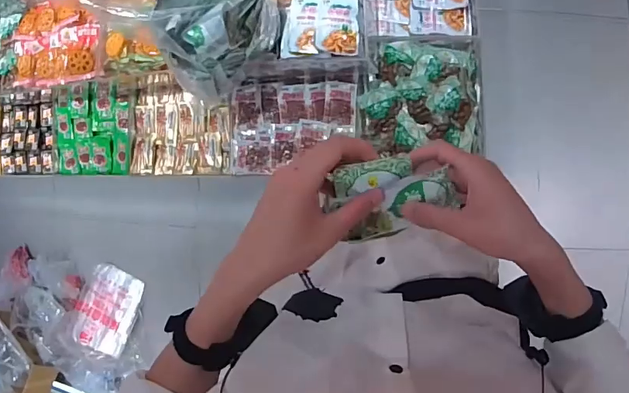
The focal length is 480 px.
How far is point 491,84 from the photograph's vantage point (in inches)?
59.06

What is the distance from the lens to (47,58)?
91.1 cm

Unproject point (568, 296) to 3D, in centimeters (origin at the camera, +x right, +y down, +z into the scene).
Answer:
(22.6, 8.9, 37.1)

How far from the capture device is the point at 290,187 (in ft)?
1.233

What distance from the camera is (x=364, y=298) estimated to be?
0.467m

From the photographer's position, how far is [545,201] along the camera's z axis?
1429 millimetres

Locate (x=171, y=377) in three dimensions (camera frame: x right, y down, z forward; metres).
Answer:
(-0.130, 0.169, 0.404)

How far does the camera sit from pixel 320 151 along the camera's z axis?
0.376m

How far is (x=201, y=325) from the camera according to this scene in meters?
0.391

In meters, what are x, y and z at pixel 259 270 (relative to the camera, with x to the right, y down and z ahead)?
(-0.045, 0.060, 0.382)

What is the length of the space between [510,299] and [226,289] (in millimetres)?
278

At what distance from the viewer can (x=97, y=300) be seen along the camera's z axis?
182.8 cm

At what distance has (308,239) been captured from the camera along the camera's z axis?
14.81 inches
